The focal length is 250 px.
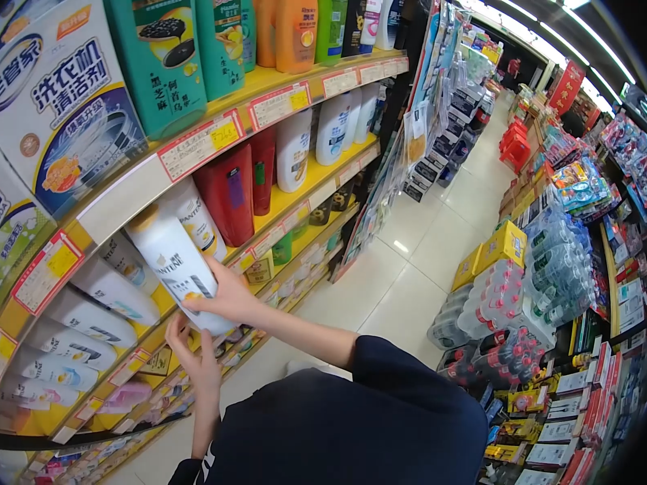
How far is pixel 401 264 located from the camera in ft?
5.488

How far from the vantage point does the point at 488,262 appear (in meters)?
1.233

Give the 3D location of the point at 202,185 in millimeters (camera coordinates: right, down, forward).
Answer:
(-148, -71, 276)

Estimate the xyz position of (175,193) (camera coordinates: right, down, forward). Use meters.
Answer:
(-0.164, -0.056, 0.237)

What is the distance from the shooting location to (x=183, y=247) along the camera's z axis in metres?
0.251

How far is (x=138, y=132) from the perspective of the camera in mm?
147

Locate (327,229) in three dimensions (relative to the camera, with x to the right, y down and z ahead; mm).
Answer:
(15, -43, 834)

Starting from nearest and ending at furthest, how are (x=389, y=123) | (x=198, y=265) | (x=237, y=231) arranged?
(x=198, y=265)
(x=237, y=231)
(x=389, y=123)

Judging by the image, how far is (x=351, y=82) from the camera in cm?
33.5

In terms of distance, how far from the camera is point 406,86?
19.90 inches

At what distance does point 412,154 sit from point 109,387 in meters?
0.903

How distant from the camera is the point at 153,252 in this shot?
0.733 ft

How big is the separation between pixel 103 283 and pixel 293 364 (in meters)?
1.222

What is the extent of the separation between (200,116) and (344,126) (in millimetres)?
376

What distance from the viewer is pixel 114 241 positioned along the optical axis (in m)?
0.243

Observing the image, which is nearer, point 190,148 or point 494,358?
point 190,148

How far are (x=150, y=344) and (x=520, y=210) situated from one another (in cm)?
244.2

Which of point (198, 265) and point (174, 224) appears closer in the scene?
point (174, 224)

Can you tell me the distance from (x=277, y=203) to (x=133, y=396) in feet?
1.878

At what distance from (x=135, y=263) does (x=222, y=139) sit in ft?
0.795

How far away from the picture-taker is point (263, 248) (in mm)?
473

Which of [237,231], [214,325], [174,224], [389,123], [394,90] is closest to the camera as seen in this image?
[174,224]

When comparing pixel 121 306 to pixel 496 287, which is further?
pixel 496 287
